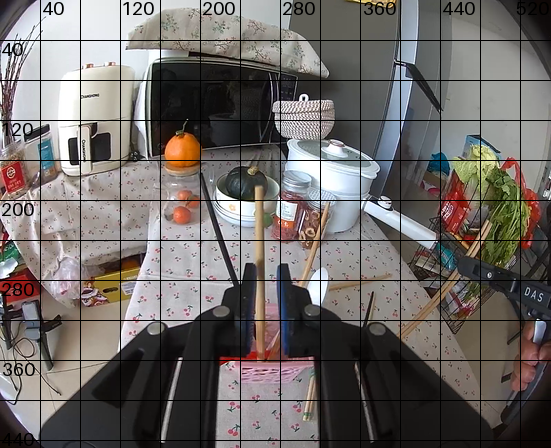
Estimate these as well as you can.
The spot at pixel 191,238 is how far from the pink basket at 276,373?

approximately 31.7cm

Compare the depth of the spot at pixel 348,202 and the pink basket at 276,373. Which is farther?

the spot at pixel 348,202

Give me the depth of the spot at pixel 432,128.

approximately 78.6cm

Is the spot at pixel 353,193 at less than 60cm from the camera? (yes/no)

yes

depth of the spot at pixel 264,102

approximately 56.7cm

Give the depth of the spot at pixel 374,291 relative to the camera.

approximately 36.6cm

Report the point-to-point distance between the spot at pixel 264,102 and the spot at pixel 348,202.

approximately 38.3cm

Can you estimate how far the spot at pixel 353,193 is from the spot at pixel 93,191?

approximately 64.6cm

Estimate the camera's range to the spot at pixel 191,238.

approximately 42.3cm

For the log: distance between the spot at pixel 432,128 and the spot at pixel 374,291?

approximately 99.6cm

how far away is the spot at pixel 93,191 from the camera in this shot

approximately 41.9cm

